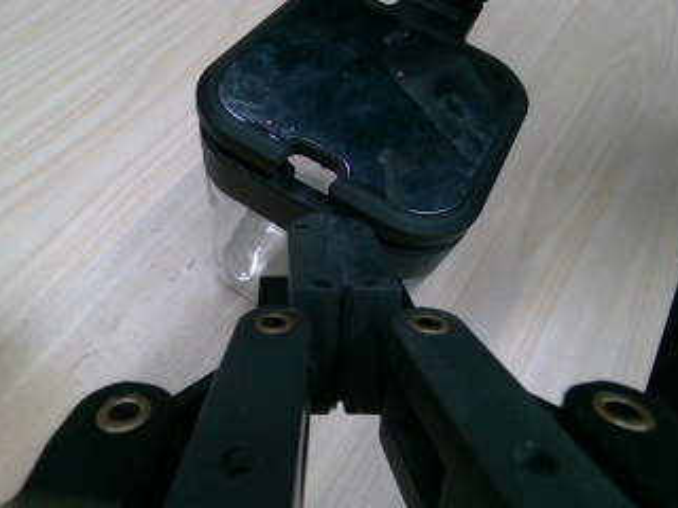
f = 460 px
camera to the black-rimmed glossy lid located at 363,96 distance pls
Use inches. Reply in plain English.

Measured from the camera, the black-rimmed glossy lid located at 363,96 is 4.6 inches away.

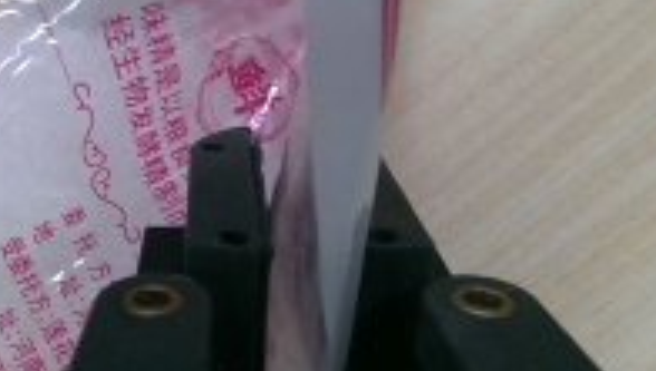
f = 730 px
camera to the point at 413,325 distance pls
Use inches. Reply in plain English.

Measured from the camera, the point at 413,325 is 3.2 inches away.

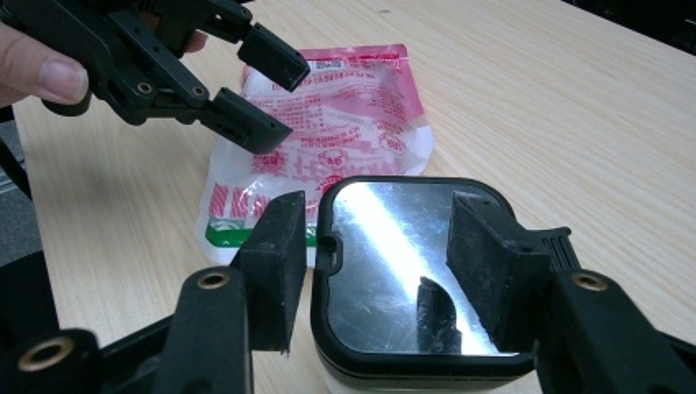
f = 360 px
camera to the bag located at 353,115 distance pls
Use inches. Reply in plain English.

Measured from the camera, the bag located at 353,115 is 10.0 inches away.

